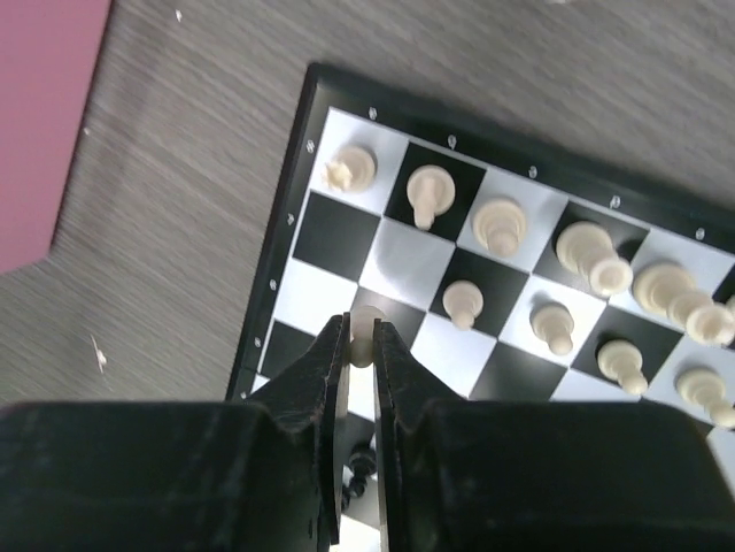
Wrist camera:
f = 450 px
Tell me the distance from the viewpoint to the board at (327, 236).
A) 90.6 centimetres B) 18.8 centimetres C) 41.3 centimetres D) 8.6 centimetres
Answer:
B) 18.8 centimetres
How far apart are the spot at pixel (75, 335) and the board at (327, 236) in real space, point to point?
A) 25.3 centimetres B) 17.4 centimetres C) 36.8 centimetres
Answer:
B) 17.4 centimetres
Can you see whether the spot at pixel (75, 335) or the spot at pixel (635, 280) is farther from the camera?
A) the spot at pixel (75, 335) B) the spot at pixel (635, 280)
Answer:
A) the spot at pixel (75, 335)
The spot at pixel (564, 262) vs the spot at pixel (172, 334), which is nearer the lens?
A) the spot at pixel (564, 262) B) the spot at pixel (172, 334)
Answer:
A) the spot at pixel (564, 262)
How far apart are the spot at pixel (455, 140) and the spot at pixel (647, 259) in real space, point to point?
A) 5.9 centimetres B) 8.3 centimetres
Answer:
B) 8.3 centimetres
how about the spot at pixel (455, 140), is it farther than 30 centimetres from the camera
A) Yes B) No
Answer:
B) No
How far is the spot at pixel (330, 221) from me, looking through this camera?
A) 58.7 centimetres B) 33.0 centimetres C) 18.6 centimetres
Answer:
C) 18.6 centimetres
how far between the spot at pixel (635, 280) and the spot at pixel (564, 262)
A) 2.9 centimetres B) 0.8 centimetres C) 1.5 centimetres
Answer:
A) 2.9 centimetres
